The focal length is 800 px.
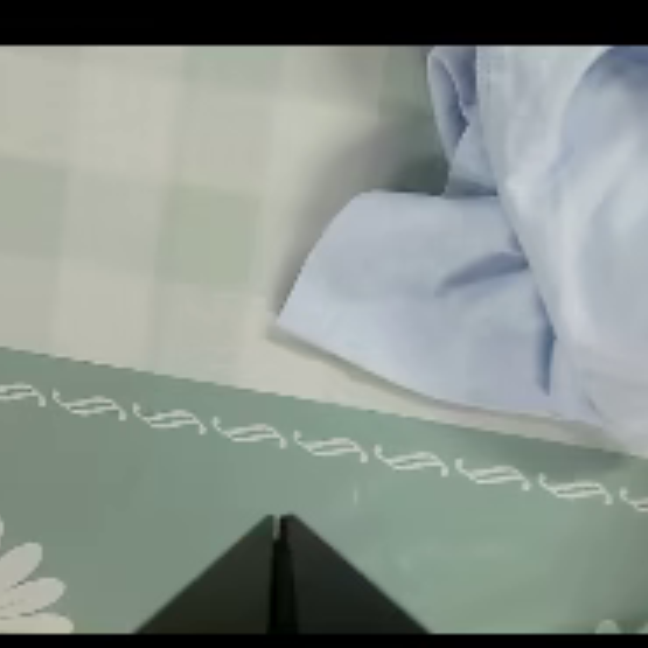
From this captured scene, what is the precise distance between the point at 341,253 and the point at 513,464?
0.118 m

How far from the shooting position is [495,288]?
1.105ft

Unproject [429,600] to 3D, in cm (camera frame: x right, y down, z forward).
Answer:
(4.8, 12.7, 36.5)

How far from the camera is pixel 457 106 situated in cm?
32.8

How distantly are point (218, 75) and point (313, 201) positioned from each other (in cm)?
6.3

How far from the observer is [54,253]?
339 mm

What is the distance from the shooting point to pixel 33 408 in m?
0.349

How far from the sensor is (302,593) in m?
0.148

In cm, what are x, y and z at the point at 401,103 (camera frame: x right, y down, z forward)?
(3.0, -8.8, 33.2)

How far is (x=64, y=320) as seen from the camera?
34.3 cm

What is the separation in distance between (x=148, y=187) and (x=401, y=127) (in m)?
0.106

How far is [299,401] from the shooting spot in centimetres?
35.0

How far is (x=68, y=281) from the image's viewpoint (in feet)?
1.119

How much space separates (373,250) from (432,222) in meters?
0.027

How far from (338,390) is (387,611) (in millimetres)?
213

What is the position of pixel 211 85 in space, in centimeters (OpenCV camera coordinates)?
(-4.6, -9.6, 33.0)

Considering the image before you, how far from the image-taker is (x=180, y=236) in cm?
33.9

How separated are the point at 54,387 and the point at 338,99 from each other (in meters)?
0.172
